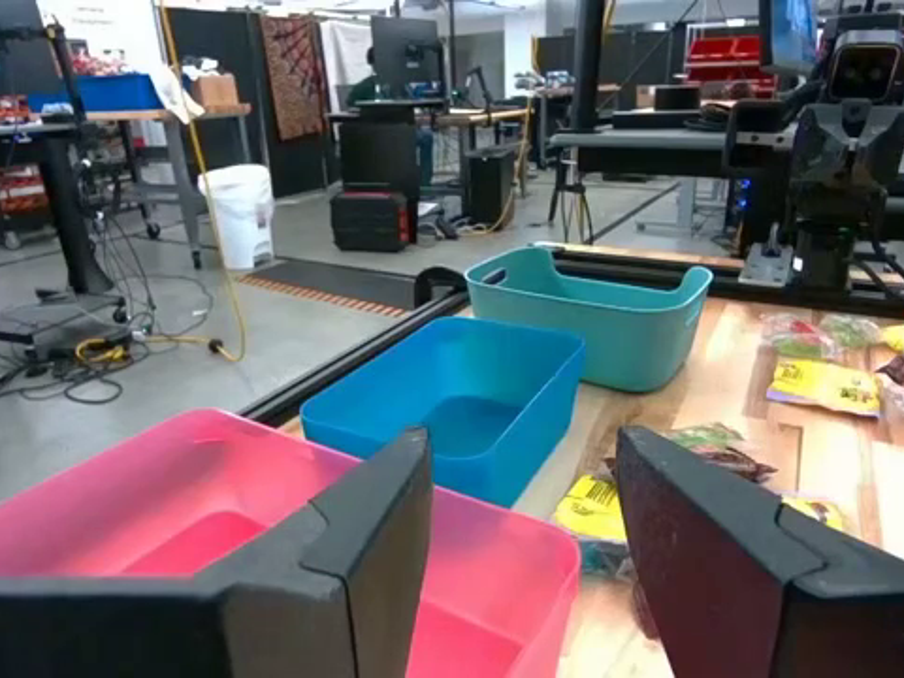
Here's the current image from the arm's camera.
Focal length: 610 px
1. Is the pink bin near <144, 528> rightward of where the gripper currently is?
no
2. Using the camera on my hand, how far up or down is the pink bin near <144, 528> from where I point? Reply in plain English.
From the hand camera's perspective, the pink bin near <144, 528> is offset from the gripper centerline by 16.3cm down.
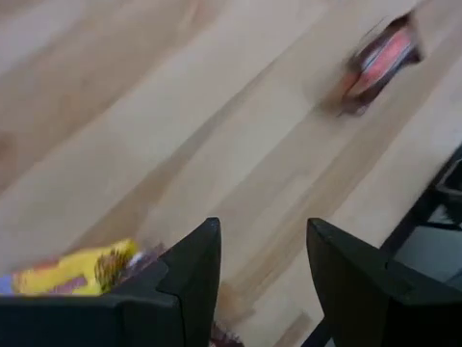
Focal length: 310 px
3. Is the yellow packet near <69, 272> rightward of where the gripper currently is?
no
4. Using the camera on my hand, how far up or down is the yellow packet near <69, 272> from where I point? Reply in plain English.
From the hand camera's perspective, the yellow packet near <69, 272> is offset from the gripper centerline by 5.5cm down.
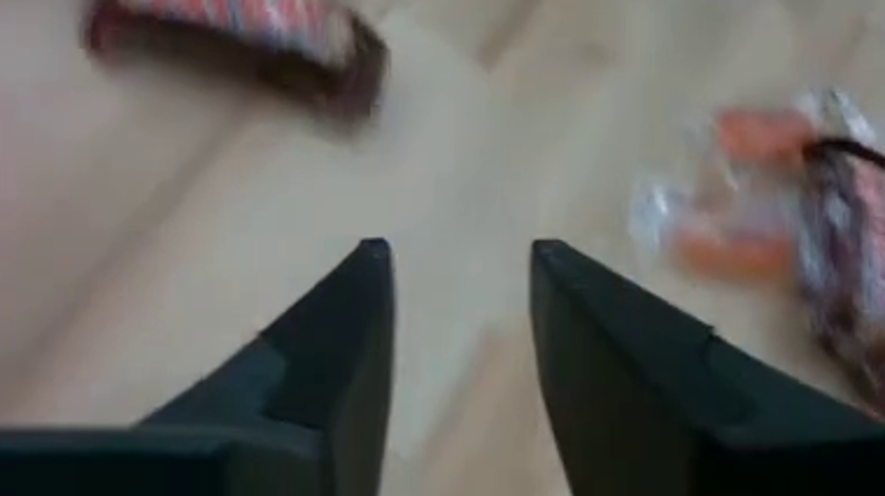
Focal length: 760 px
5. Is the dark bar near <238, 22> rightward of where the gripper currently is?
no
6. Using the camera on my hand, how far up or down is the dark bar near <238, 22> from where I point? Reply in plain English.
From the hand camera's perspective, the dark bar near <238, 22> is offset from the gripper centerline by 1.2cm up.
